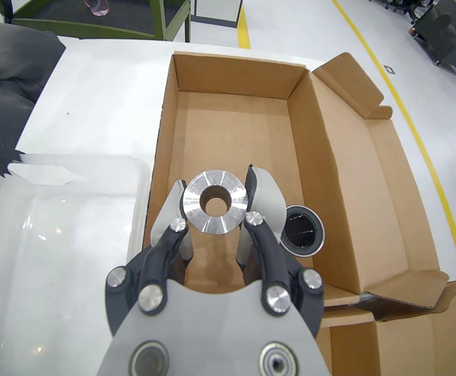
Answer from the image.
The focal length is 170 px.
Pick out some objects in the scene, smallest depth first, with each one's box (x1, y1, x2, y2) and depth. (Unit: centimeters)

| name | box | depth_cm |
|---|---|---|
| black cylindrical lens | [281, 205, 325, 257] | 17.8 |
| brown cardboard box | [144, 52, 448, 307] | 22.1 |
| green metal cart | [0, 0, 191, 42] | 50.8 |
| pink transparent bottle | [84, 0, 109, 16] | 62.9 |
| white cabinet | [192, 0, 242, 27] | 132.6 |

